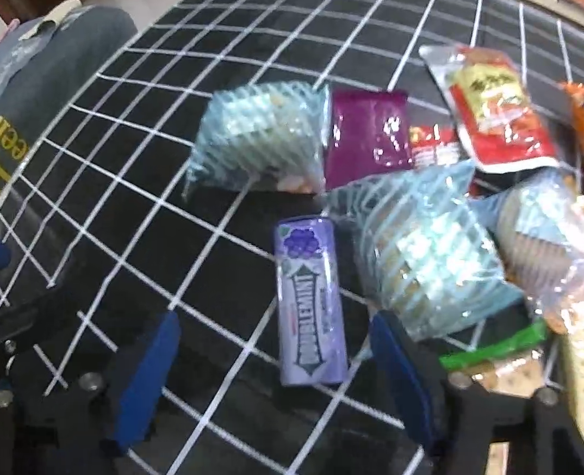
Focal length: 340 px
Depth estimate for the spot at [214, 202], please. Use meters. 0.200m.
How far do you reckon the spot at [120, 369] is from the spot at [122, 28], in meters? Around 0.685m, point to point.
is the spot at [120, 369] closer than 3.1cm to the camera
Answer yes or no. no
